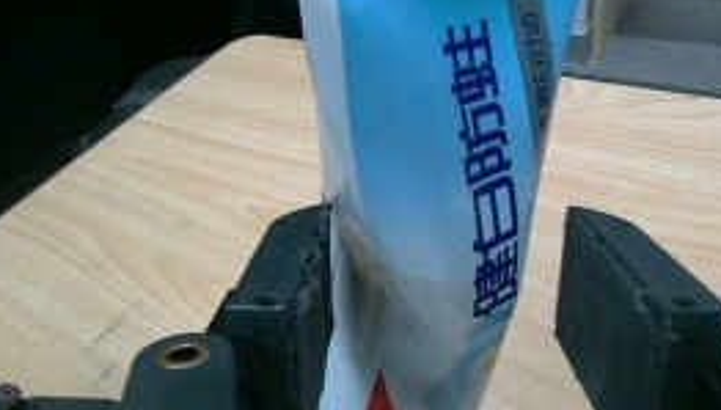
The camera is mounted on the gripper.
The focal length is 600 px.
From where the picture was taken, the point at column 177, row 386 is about 6 cm away.
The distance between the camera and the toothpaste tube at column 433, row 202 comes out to 8 cm.
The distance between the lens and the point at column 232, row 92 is 46 cm.
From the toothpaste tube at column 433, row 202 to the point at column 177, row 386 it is 4 cm.
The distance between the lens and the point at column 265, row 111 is 43 cm.
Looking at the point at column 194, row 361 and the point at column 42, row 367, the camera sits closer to the point at column 194, row 361.
